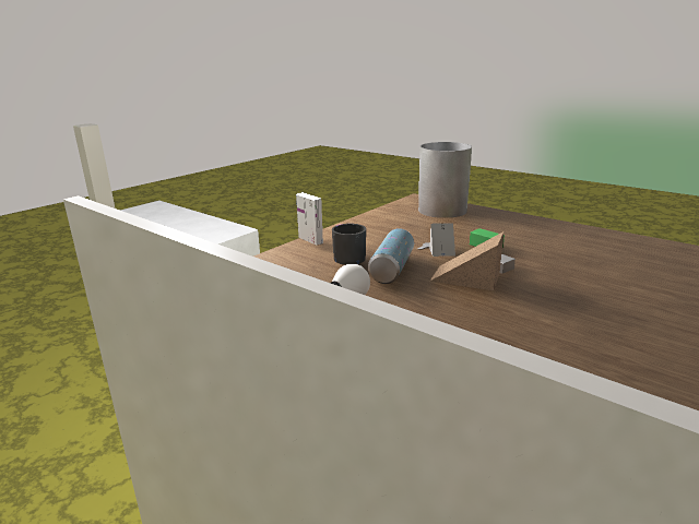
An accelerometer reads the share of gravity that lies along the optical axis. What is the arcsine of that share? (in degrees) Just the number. 23
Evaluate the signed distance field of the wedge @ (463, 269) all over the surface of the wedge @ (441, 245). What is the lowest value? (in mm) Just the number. 46
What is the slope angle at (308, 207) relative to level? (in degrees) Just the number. 90
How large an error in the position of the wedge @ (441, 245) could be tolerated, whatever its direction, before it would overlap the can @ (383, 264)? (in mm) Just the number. 38
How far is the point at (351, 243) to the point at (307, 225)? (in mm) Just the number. 150
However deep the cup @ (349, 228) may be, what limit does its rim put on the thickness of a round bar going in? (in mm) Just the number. 55
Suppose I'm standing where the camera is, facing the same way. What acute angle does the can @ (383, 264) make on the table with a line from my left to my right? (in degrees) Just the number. 73
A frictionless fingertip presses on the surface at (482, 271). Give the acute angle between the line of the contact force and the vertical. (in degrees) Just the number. 90
